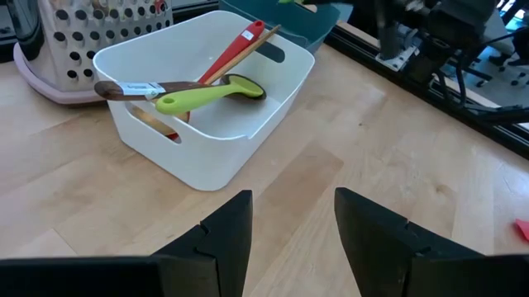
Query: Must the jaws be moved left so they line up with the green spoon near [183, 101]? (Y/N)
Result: Y.
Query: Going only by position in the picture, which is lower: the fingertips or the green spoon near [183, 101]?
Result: The fingertips.
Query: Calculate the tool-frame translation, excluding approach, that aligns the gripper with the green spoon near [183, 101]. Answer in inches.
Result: left 2.7, then up 0.9
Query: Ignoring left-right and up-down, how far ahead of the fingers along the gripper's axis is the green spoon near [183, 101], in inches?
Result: 3.7
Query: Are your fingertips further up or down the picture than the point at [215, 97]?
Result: Down.
